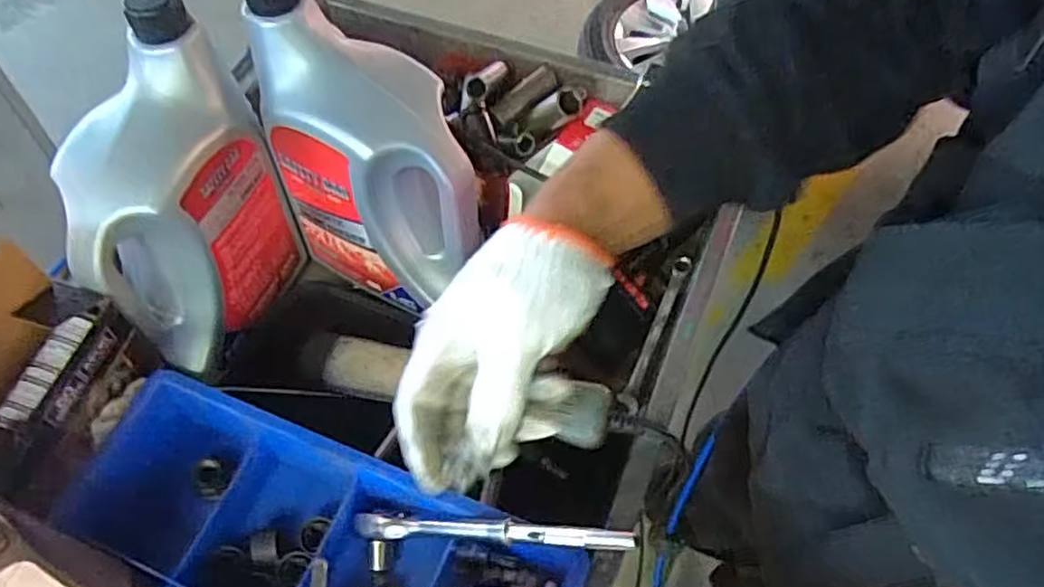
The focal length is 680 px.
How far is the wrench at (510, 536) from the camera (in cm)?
47.0
